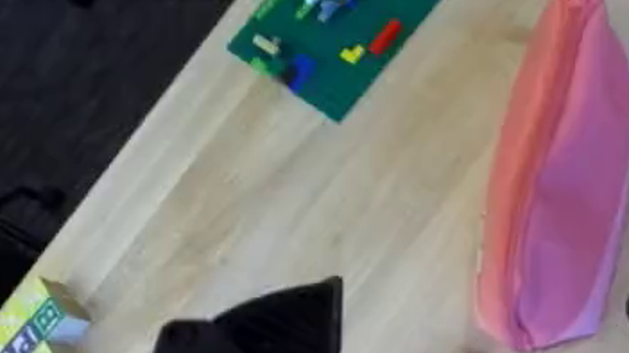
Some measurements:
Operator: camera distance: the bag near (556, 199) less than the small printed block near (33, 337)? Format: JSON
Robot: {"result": true}
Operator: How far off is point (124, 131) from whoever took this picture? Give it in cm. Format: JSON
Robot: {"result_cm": 200.5}
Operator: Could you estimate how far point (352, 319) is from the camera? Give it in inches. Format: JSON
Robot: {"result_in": 18.5}
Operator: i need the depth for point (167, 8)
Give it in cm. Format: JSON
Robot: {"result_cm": 214.6}
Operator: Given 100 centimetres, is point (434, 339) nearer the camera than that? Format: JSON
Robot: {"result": true}
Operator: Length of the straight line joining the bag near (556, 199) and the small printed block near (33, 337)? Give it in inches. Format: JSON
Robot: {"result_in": 17.6}
